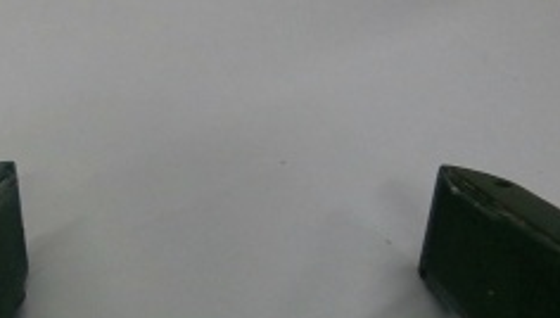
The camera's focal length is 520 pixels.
In camera coordinates, the spot at pixel (532, 72) has a depth of fifteen centimetres.
Comparing the spot at pixel (428, 181) and the spot at pixel (274, 46), the smaller distance from the camera belongs to the spot at pixel (428, 181).
Between the spot at pixel (433, 74) and the spot at pixel (397, 293), the one that comes first in depth is the spot at pixel (397, 293).
The estimated depth of the spot at pixel (93, 214) from the camera is ten centimetres.
The range from the camera to the spot at pixel (65, 245) is ten centimetres.
